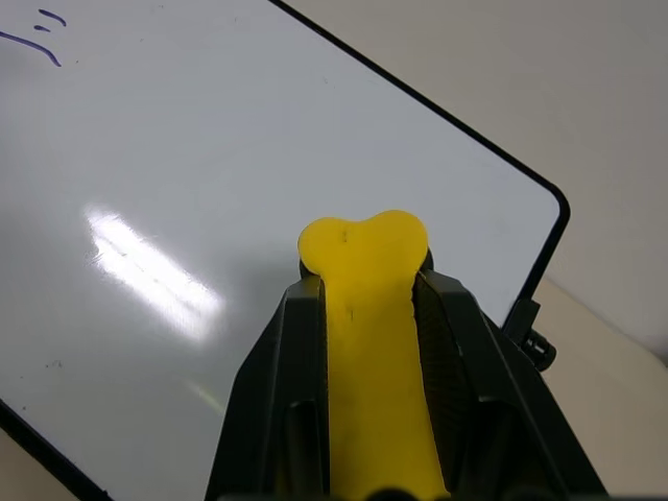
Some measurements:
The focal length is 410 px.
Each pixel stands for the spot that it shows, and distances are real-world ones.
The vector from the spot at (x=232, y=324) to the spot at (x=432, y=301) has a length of 6 centimeters.
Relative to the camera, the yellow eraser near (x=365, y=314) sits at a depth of 10 centimeters.
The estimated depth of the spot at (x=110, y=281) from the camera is 12 centimeters.
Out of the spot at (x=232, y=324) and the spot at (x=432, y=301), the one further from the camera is the spot at (x=232, y=324).
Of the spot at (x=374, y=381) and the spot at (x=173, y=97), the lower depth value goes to the spot at (x=374, y=381).
